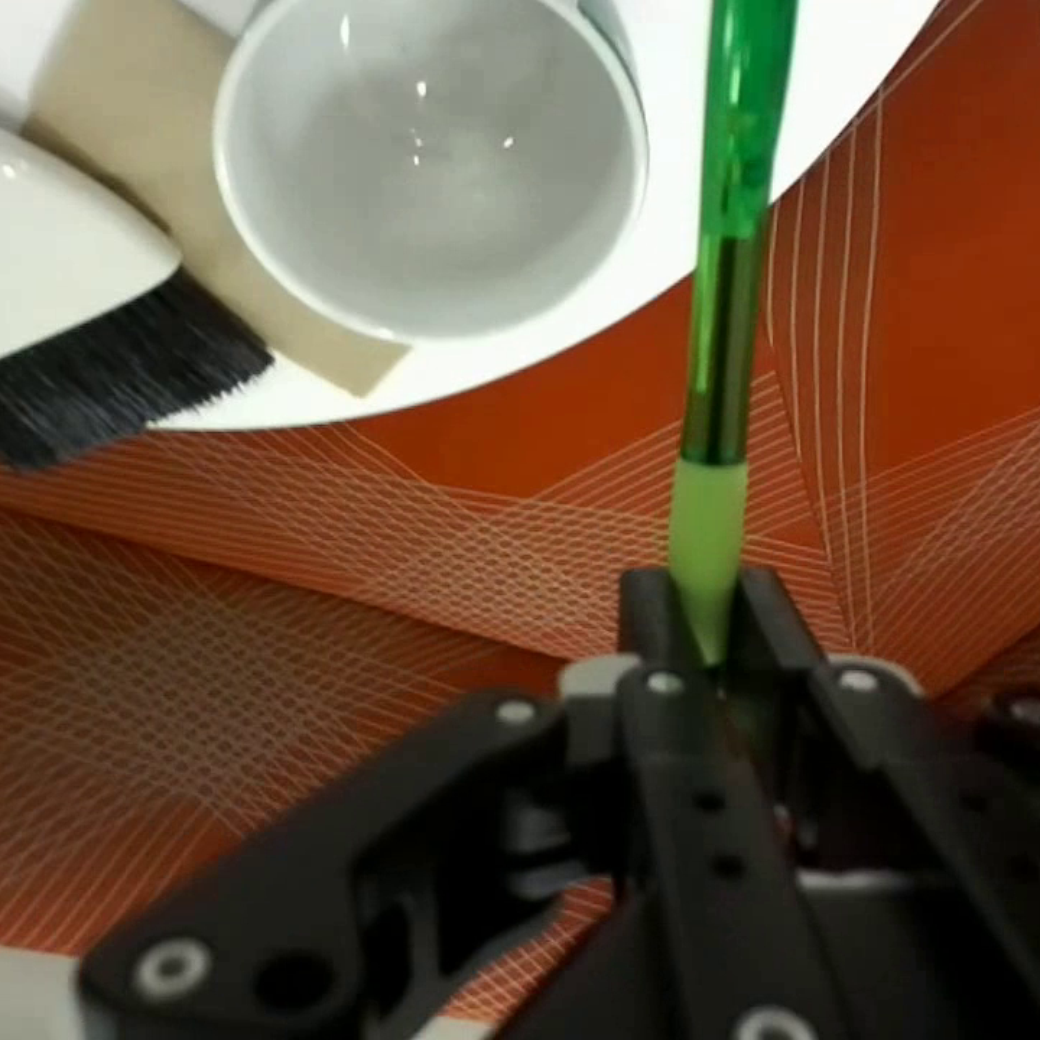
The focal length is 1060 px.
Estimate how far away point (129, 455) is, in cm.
91.4
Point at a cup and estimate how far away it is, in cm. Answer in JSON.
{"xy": [428, 120], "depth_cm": 35.6}
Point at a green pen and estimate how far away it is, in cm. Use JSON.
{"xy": [709, 551], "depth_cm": 15.9}
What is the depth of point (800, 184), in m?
0.729
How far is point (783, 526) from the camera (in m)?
0.978
